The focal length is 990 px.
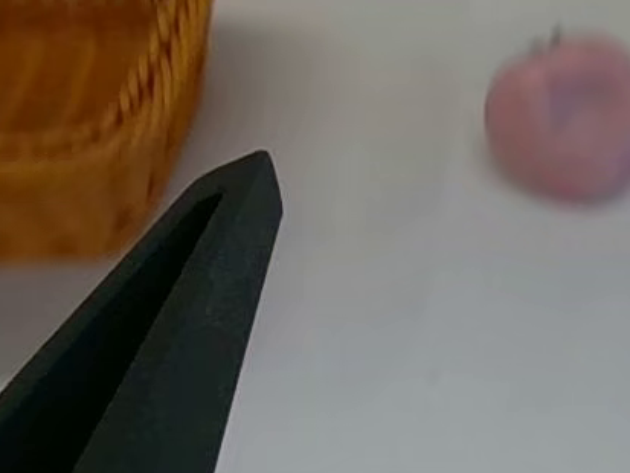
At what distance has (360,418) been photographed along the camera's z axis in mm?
321

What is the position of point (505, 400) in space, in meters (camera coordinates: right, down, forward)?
(0.062, 0.053, 0.316)

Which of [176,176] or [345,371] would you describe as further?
[176,176]

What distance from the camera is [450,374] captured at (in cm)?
32.6

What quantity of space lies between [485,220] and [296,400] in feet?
0.322

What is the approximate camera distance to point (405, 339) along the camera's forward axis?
338 millimetres

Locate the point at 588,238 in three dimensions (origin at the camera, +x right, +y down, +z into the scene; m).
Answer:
(0.101, 0.001, 0.355)

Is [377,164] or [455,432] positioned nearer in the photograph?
[455,432]

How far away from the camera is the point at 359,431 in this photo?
31.8cm

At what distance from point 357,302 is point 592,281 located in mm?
83

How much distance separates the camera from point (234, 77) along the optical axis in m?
0.444

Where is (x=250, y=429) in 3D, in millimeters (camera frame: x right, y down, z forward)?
(-18, 61, 325)

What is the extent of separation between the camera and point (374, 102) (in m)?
0.422

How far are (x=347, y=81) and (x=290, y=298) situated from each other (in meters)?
0.118

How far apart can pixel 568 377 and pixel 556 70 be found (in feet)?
0.363

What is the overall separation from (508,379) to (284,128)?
0.498 ft

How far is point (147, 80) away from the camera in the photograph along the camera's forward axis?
349 millimetres

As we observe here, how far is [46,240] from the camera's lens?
372 millimetres

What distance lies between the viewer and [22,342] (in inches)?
14.25

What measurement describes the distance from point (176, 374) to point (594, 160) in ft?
0.906

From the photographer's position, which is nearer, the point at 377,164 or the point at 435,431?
the point at 435,431
